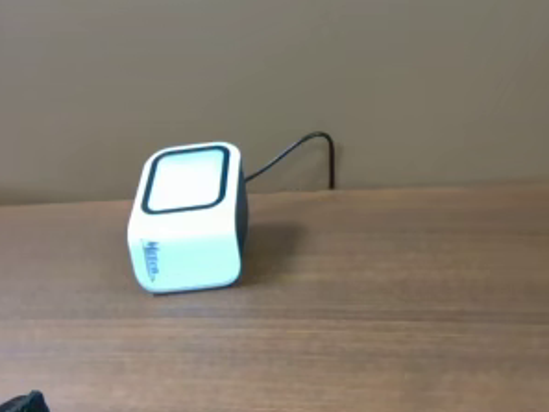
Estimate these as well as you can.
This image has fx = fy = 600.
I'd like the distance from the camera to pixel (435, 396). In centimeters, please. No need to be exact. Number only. 35
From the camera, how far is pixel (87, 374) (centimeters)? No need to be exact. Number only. 43
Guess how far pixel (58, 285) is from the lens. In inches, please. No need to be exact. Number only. 22
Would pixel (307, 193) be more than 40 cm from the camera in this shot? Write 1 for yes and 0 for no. 1
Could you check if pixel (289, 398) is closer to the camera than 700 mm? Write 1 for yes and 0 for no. 1
